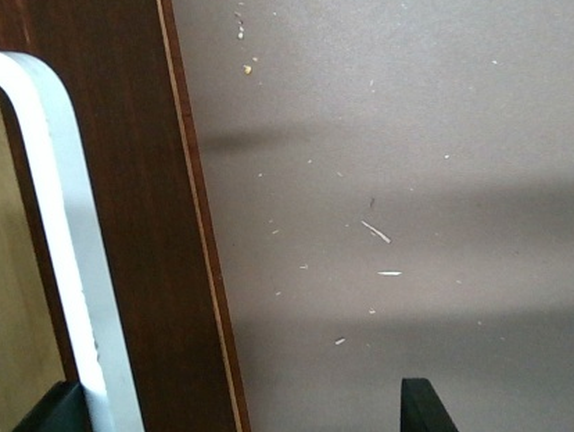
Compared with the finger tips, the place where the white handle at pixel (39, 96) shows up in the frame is higher.
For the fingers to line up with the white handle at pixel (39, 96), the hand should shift 4.8 cm to the left.
